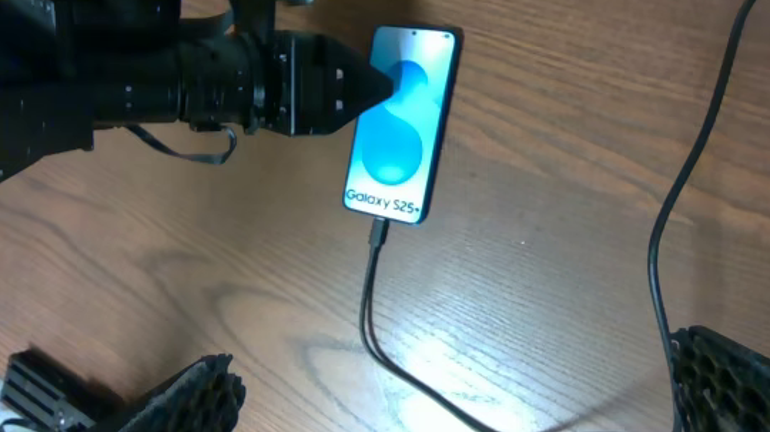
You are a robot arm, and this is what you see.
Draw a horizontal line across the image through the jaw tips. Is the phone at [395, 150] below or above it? Above.
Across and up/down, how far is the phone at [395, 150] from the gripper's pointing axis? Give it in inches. 1.4 inches to the left / 1.6 inches down.
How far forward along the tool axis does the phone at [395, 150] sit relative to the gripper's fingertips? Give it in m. 0.293 meters.
